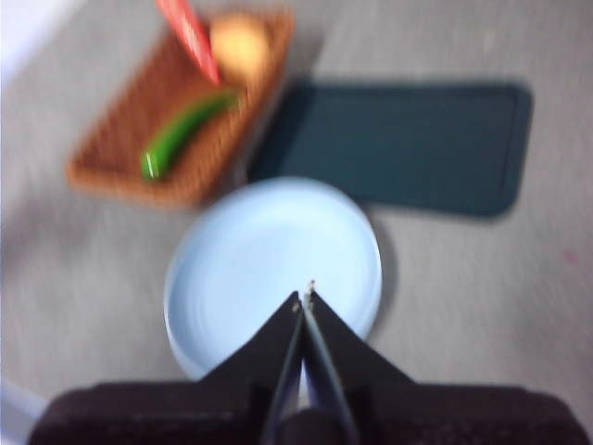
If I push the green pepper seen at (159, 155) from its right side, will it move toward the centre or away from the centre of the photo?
Away from the centre

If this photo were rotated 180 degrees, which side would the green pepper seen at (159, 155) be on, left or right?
Right

